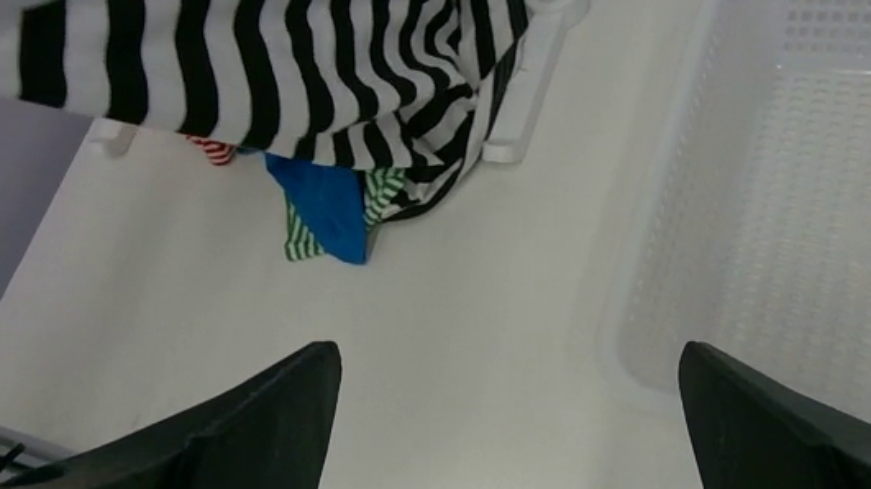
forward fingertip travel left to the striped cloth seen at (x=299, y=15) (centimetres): 31.4
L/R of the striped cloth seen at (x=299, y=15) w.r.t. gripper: left
